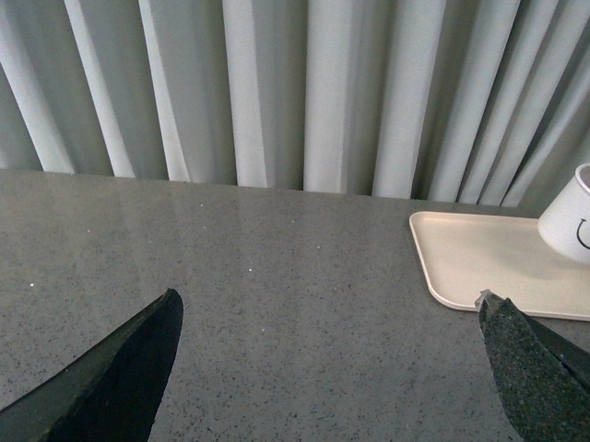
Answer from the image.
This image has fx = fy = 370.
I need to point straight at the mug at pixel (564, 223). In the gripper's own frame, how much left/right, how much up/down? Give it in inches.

right by 11.2 / down by 4.9

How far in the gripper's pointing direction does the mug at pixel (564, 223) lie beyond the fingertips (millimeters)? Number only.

266

